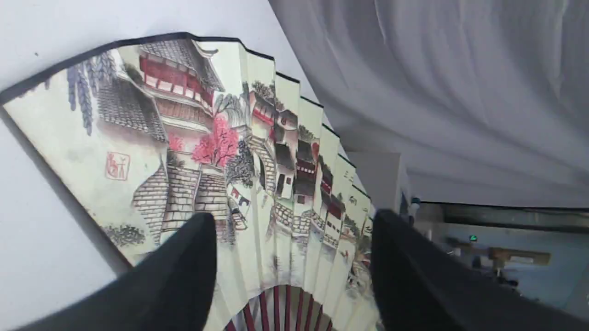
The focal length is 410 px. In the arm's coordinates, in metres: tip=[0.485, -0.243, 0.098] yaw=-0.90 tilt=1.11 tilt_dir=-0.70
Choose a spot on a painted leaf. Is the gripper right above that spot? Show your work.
Painted leaf: at (176, 142)
Where the gripper would land: (22, 187)
Error right in the image ≈ 0.096 m
Error up in the image ≈ 0.005 m
Image right, in the arm's axes = (cos(yaw), sin(yaw)) = (cos(-0.90), sin(-0.90)) = (0.622, -0.783)
Image up, in the arm's axes = (-sin(yaw), cos(yaw)) = (0.783, 0.622)
Move = error right * image right + error up * image up = 0.096 * (0.622, -0.783) + 0.005 * (0.783, 0.622) = (0.064, -0.072) m
Target = tip + move = (0.485, -0.243) + (0.064, -0.072) = (0.549, -0.315) m
Distance to move = sqrt(0.064^2 + (-0.072)^2) = 0.096 m
Lined up (within 0.02 m)? 0.096 >= 0.02, so no
